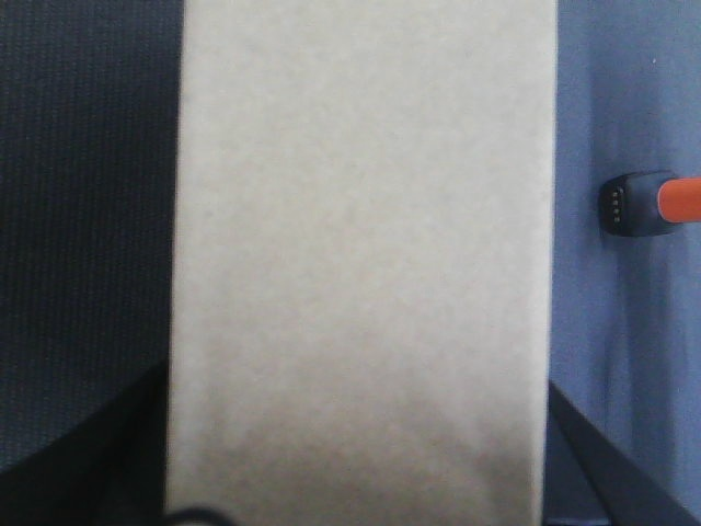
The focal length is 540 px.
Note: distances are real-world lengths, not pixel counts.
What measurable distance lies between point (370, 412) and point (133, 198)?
9.6 cm

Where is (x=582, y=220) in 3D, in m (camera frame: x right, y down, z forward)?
(0.141, -0.012, 0.317)

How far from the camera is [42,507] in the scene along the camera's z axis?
59 mm

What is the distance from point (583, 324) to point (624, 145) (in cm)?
12.6

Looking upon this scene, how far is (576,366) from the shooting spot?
1.001 feet

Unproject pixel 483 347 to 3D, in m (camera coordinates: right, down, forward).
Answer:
(0.019, 0.014, 0.073)

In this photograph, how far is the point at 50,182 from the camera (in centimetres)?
13.0

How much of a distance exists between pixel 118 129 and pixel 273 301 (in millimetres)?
91

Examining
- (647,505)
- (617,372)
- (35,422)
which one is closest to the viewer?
(647,505)

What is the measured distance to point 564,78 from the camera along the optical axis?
0.307m

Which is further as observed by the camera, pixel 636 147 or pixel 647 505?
pixel 636 147

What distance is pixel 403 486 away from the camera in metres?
0.071

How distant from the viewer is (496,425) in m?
0.072

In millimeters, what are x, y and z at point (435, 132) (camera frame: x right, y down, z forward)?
(13, -15, 74)

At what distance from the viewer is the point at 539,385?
0.240 feet

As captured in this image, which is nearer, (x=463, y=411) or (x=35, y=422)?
(x=463, y=411)

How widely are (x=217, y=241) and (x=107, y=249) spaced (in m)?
0.076

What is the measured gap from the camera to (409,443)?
7.1cm

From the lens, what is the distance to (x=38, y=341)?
0.129 m

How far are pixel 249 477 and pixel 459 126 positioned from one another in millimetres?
54

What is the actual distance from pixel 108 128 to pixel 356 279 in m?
0.096

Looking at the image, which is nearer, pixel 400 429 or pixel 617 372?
pixel 400 429

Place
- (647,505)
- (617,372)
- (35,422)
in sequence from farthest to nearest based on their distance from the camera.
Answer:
(617,372) → (35,422) → (647,505)
